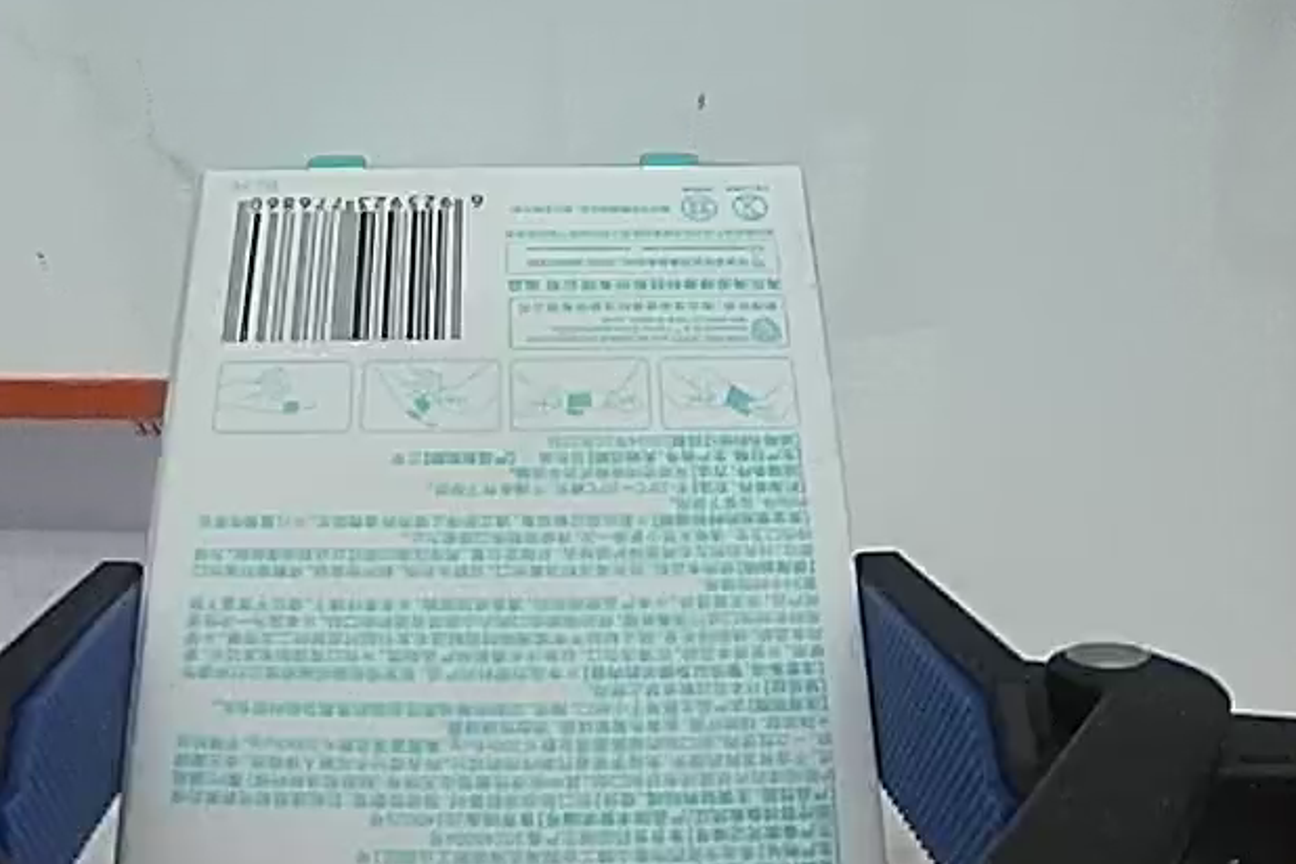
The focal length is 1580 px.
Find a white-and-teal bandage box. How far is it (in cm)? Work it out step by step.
Position in the image: (514, 548)
Edges: (147, 590), (856, 601)
Apparent span = √((856 − 147)² + (601 − 590)²) = 709 px
Physical span ≈ 6.1 cm
Depth = focal length × physical span / apparent span = 1580 × 6.1 / 709 = 13.6 cm
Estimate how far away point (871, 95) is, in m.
0.434
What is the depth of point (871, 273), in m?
0.383
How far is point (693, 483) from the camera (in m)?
0.137
